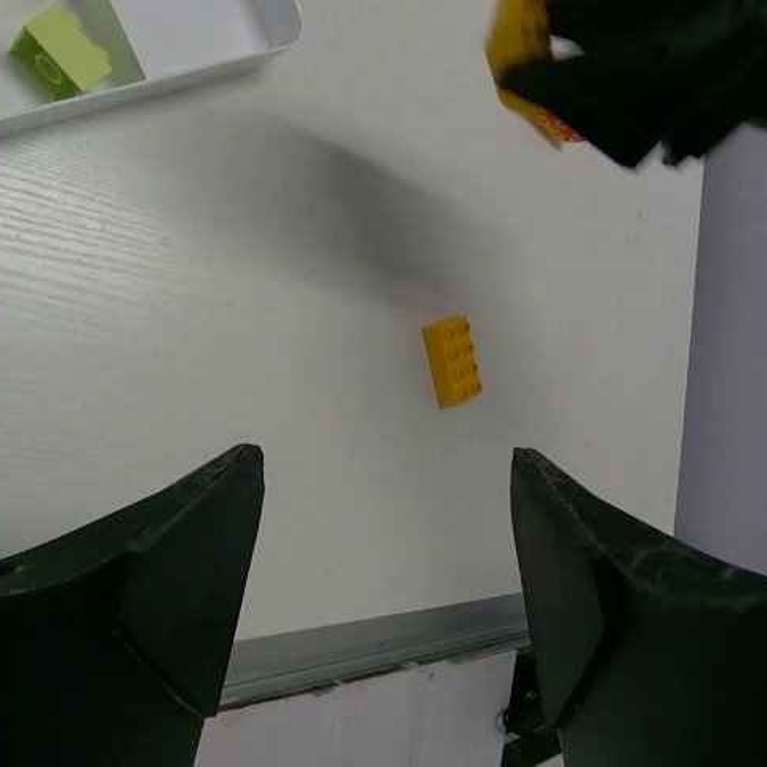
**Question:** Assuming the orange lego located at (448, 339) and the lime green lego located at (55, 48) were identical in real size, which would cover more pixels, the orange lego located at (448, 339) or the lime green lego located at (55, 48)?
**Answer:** The lime green lego

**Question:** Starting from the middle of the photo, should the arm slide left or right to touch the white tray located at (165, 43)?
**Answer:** Left

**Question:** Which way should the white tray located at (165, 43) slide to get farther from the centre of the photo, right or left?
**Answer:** Left

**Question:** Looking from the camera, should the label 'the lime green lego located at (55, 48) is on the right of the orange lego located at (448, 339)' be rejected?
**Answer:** Yes

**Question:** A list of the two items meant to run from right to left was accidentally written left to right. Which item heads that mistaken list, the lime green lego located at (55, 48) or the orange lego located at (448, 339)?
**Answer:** The lime green lego

